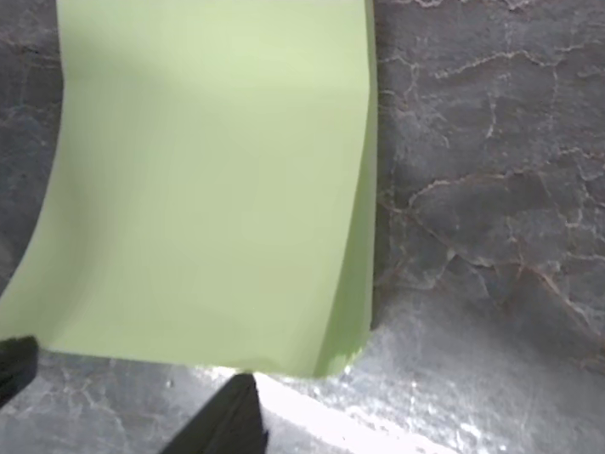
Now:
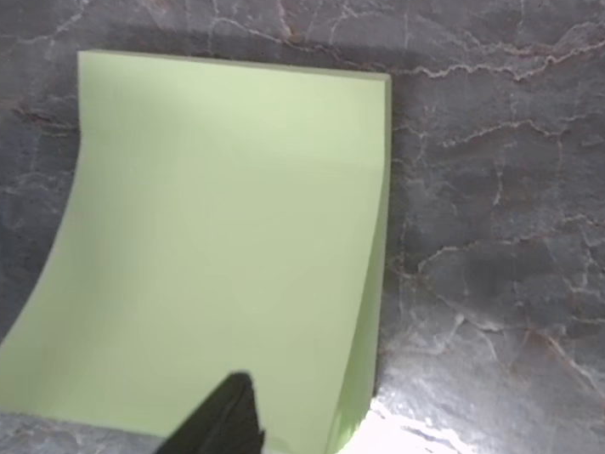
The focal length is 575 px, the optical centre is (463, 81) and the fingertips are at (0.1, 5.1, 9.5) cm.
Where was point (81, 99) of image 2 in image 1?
[62, 35]
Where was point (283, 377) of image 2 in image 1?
[270, 309]
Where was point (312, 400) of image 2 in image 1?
[299, 332]
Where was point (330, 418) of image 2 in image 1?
[318, 351]
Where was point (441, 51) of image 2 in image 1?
out of view
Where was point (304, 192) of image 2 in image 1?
[293, 124]
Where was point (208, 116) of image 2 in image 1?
[193, 50]
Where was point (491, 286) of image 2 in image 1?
[483, 220]
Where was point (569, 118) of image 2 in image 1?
[565, 48]
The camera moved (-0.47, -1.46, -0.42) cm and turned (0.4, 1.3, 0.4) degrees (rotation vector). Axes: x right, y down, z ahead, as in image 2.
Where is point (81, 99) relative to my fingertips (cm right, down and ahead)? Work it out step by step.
Match in image 1: (62, 35)
Lens distortion: small
Corrected for the turn = (62, 35) rotated by (-0.4, -1.3, -0.4) degrees = (42, 41)
Parallax in y = 41 - 99 = -58 px
Pixels from centre = 41 - 81 = -40 px
Depth = (focal length × move down - pixels from centre × move ahead) / parallax = (575 × (-1.46) - (-40) × (-0.42)) / (-58) = (-839.5 - 16.8) / (-58) = -856.3 / (-58) = 14.8 cm
Right of the camera = (x - centre x) × depth / focal length = (81 - 463) × 14.8 / 575 = -9.8 cm
Down from the camera = (y - centre y) × depth / focal length = (99 - 81) × 14.8 / 575 = 0.5 cm
Offset = (right, down, depth) - fingertips = (-9.8, 0.5, 14.8) - (0.1, 5.1, 9.5) = (-9.9, -4.6, 5.3) cm
Would closing now pinch that exact spot? no
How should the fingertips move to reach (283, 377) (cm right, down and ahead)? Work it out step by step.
Match in image 1: (270, 309)
Lens distortion: small, but non-square pixels can throw off triangulation
Depth by eye ≈ 13.4 cm
Right of the camera ≈ -4.2 cm
Down from the camera ≈ 6.4 cm
Offset = (right, down, depth) - fingertips = (-4.2, 6.4, 13.4) - (0.1, 5.1, 9.5) = (-4.3, 1.3, 3.9) cm
Would closing now pinch that exact spot? no
